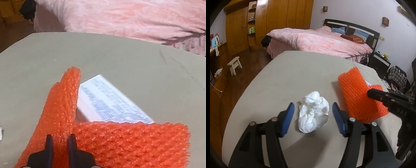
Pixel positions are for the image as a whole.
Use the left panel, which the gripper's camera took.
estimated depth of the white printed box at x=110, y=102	184 millimetres
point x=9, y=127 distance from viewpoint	191 millimetres
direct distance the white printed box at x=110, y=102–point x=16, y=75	210 millimetres
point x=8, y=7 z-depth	2463 millimetres
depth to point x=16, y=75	287 millimetres
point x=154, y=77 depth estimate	268 millimetres
